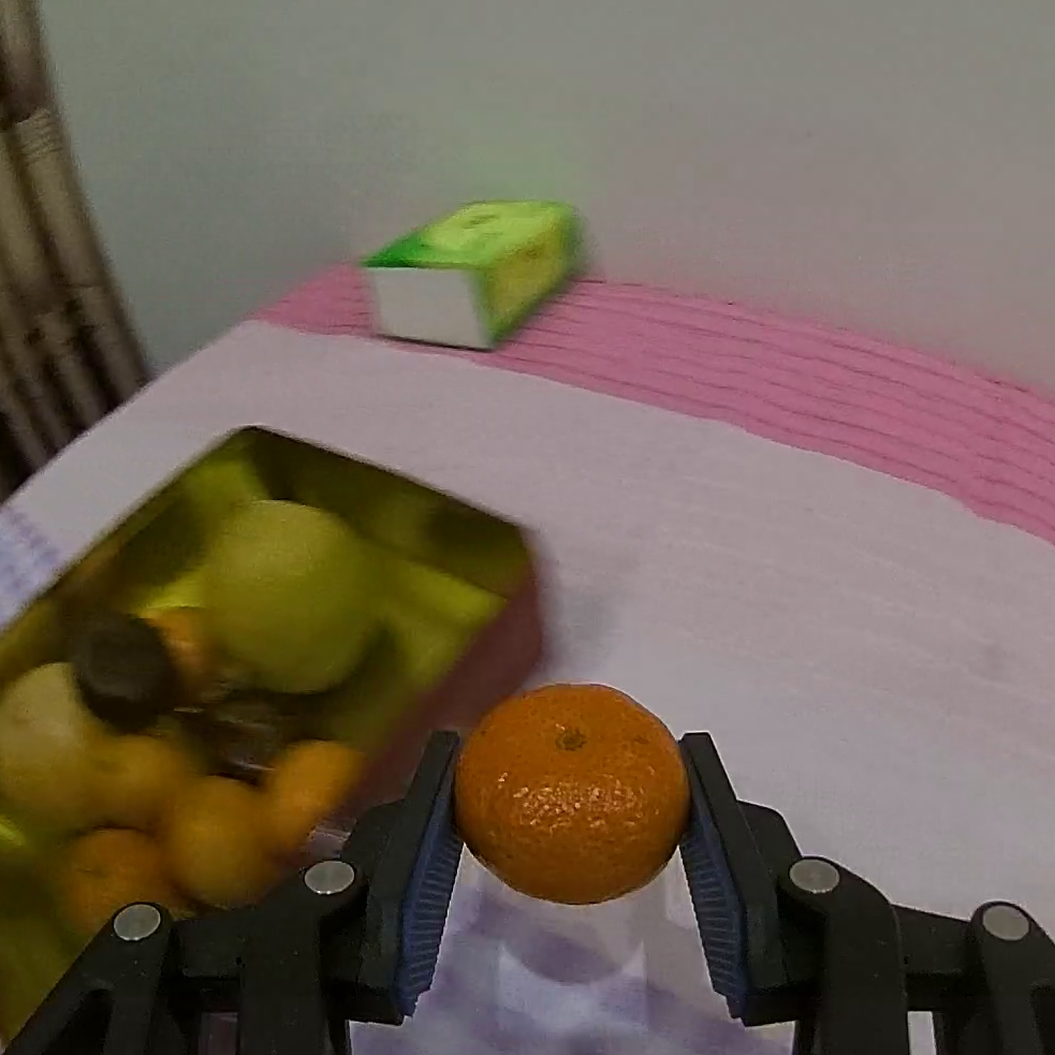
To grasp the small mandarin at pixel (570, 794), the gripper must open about 3.6 cm.
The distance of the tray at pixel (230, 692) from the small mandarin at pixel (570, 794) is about 16.5 cm.
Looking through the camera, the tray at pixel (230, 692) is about 20.6 cm away.
